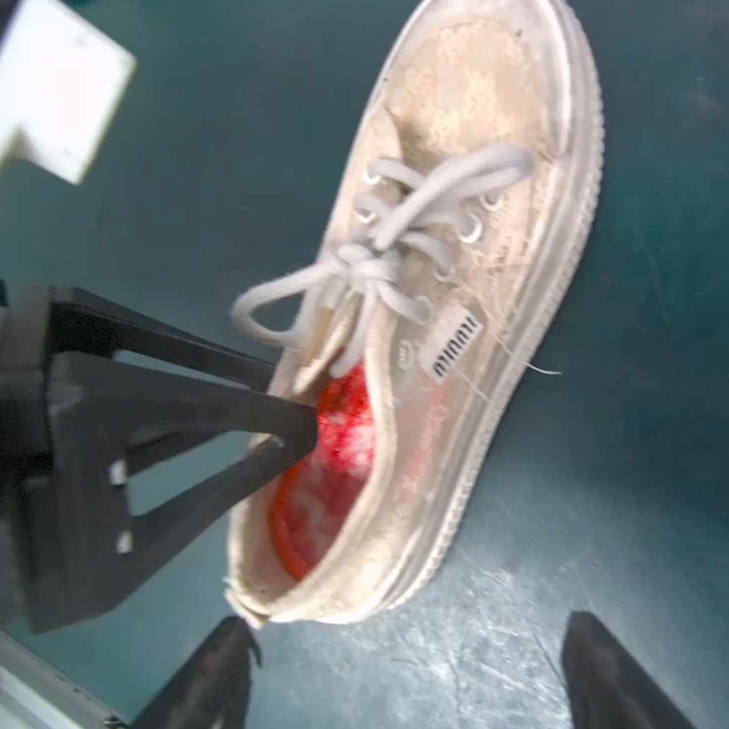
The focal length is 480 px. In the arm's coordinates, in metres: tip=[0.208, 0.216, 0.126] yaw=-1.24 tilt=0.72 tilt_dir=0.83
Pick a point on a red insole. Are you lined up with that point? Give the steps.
Red insole: pixel (320, 486)
Going straight down, the gripper lands at: (511, 548)
Gap right in the image ≈ -0.060 m
Gap up in the image ≈ 0.025 m
Image right, in the arm's axes = (cos(yaw), sin(yaw)) = (cos(-1.24), sin(-1.24)) = (0.325, -0.946)
Image up, in the arm's axes = (-sin(yaw), cos(yaw)) = (0.946, 0.325)
Move = gap right · image right + gap up · image up = -0.060 · (0.325, -0.946) + 0.025 · (0.946, 0.325) = (0.004, 0.065) m
Goal = tip + move = (0.208, 0.216) + (0.004, 0.065) = (0.212, 0.281) m
Length of the move = √(0.004² + 0.065²) = 0.065 m
Lined up (within 0.02 m)? 0.065 ≥ 0.02, so no
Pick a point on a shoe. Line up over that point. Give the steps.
Shoe: pixel (435, 283)
Going straight down, the gripper lands at: (511, 548)
Gap right in the image ≈ -0.013 m
Gap up in the image ≈ 0.089 m
Image right, in the arm's axes = (cos(yaw), sin(yaw)) = (cos(-1.24), sin(-1.24)) = (0.325, -0.946)
Image up, in the arm's axes = (-sin(yaw), cos(yaw)) = (0.946, 0.325)
Move = gap right · image right + gap up · image up = -0.013 · (0.325, -0.946) + 0.089 · (0.946, 0.325) = (0.080, 0.041) m
Goal = tip + move = (0.208, 0.216) + (0.080, 0.041) = (0.288, 0.257) m
Length of the move = √(0.080² + 0.041²) = 0.090 m
Lined up before the move (within 0.02 m)? 0.090 ≥ 0.02, so no
